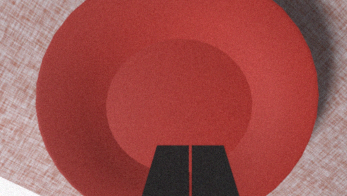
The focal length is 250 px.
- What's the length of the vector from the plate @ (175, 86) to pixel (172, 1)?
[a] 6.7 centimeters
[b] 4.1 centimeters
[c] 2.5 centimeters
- [a]
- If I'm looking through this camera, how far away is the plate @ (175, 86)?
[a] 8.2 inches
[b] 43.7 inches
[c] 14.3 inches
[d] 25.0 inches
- [a]
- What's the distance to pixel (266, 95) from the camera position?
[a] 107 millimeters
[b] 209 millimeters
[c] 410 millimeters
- [b]
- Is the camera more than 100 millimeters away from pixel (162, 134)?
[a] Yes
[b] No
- [a]
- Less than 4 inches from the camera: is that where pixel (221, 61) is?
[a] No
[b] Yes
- [a]
